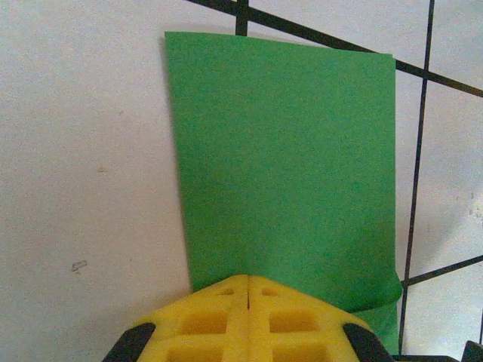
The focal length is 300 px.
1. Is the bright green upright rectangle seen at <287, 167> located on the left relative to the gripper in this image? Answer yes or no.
no
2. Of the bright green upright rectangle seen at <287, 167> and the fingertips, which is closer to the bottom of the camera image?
the fingertips
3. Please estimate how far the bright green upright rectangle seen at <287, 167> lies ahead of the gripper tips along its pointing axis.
about 2.2 cm
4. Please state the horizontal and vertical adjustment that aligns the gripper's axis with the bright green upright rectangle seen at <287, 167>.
1.4 cm right and 3.3 cm up
